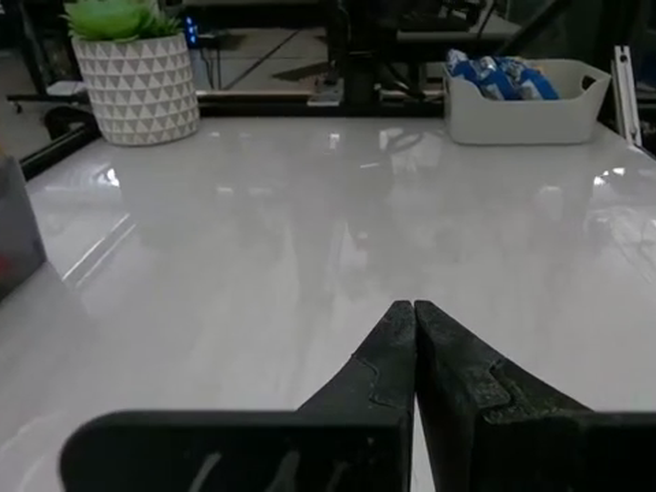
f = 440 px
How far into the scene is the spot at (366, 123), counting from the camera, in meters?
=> 0.650 m.
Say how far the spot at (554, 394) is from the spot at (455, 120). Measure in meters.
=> 0.536 m.
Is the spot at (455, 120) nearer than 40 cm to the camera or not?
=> No.
